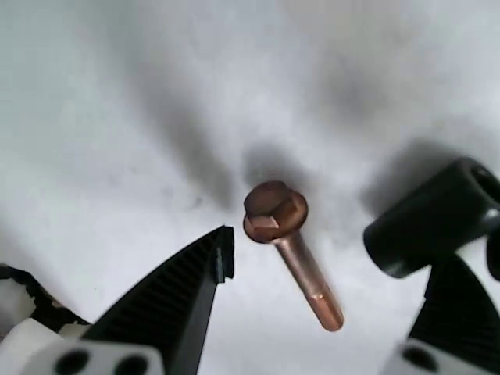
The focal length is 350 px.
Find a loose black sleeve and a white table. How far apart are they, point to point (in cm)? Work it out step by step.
Loose black sleeve: at (433, 218), depth ≈ 8.6 cm
White table: at (118, 116), depth ≈ 11.2 cm
Offset across the image ≈ 9.1 cm
Depth offset = 11.2 − 8.6 = 2.6 cm
Straight-line distance = √(offset across the image² + depth offset²) = √(9.1² + 2.6²) = 9.5 cm
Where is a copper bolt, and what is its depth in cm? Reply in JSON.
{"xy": [275, 215], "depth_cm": 10.4}
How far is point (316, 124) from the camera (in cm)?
9.4
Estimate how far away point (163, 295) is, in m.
0.095
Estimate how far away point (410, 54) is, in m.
0.078
